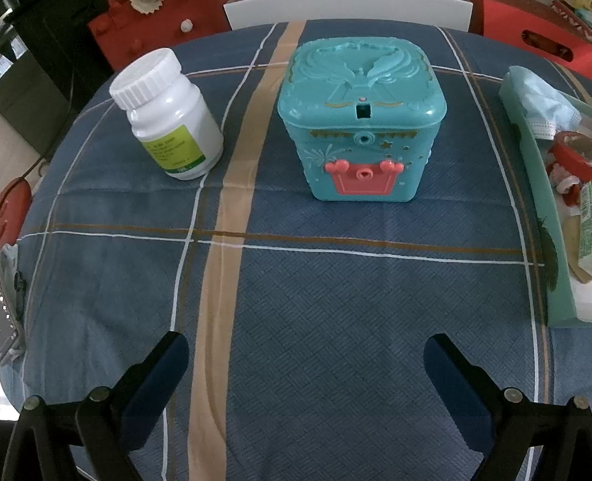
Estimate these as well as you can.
### The white pill bottle at <168, 115> vs the teal toy box at <361, 120>, which is nearer the lens?
teal toy box

### Point <511, 331> vs point <128, 312>, which is nearer the lens?
point <511, 331>

### Point <204, 245> vs point <434, 299>, which is nearer the lens?
point <434, 299>

### Point <386, 479> vs point <405, 228>, which is nearer the lens?
point <386, 479>

### Based on this photo, what's the distance between the white pill bottle at <168, 115> and point <434, 299>? Answer in mm. Digits only.
202

### what is distance of point <173, 286> to the camera
Answer in mm. Digits only.
179

### Give an estimate of the distance between the teal toy box at <361, 120> and point <386, 479>. Answer in mm. Digits only.
183

